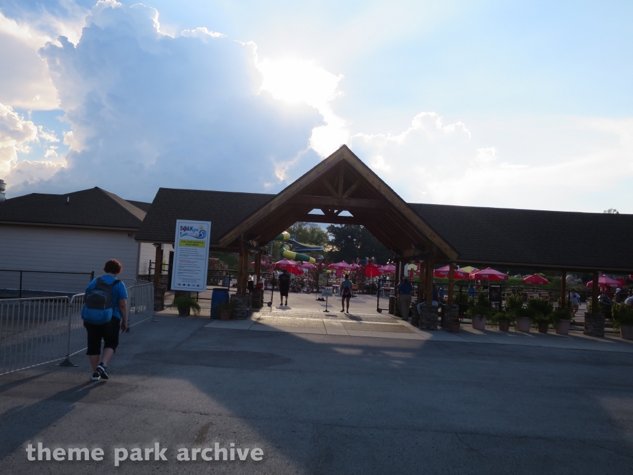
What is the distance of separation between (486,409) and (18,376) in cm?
701

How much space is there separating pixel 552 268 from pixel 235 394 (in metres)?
14.6

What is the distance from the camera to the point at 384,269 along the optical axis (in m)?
38.4

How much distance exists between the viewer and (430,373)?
30.7 feet

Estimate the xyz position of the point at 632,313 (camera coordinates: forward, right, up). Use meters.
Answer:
(16.95, 10.89, -2.61)

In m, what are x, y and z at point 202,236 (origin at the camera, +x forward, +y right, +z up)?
(15.94, -3.70, 0.03)

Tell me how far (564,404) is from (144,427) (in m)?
6.13

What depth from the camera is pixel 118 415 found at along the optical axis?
585 centimetres

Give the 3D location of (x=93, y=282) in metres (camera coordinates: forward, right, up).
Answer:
(7.45, -3.38, -0.68)

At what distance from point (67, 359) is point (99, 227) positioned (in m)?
14.2

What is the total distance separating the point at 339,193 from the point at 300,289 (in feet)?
72.0

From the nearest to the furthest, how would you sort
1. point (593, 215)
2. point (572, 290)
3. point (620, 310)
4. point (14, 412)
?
1. point (14, 412)
2. point (620, 310)
3. point (593, 215)
4. point (572, 290)

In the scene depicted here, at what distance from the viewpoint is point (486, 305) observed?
730 inches

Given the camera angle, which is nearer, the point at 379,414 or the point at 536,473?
the point at 536,473

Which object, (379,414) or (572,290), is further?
(572,290)

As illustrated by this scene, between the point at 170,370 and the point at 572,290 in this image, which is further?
the point at 572,290

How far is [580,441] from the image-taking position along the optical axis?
5.90 m

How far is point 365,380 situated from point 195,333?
5841 millimetres

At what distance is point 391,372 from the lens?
9156mm

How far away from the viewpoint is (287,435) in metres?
5.50

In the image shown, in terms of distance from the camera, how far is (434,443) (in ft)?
18.1

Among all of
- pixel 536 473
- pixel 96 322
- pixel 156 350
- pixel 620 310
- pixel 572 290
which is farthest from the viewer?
pixel 572 290

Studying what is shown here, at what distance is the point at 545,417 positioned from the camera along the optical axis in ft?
22.4
